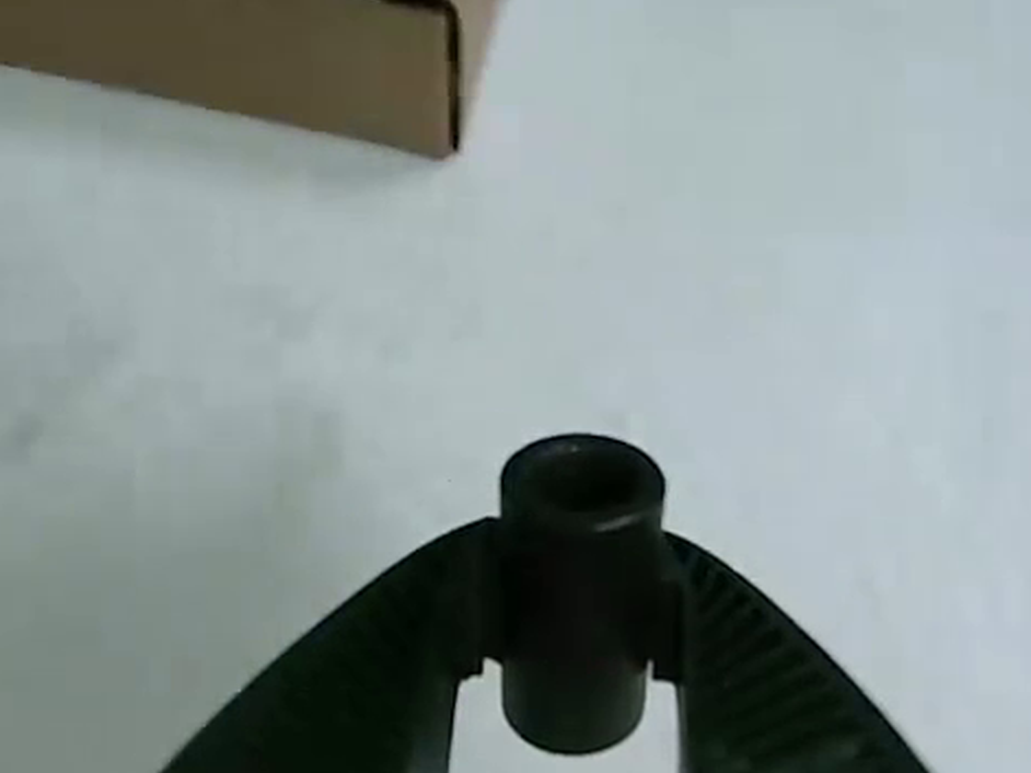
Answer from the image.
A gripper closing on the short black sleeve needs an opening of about 2.3 cm.
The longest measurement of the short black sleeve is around 4.3 cm.
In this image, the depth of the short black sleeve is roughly 11.9 cm.
